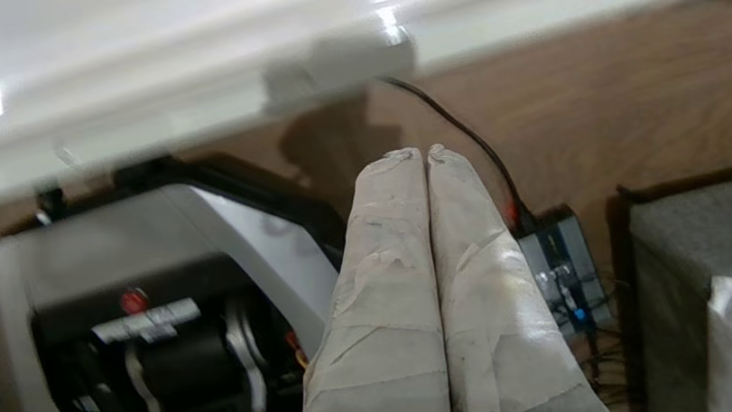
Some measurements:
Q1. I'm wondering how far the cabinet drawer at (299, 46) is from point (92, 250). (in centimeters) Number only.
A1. 50.5

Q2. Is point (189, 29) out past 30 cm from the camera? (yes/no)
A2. yes

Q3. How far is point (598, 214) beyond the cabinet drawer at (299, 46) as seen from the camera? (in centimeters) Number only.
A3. 68.6

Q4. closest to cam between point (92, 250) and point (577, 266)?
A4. point (92, 250)

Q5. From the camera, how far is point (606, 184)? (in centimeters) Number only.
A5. 91.5

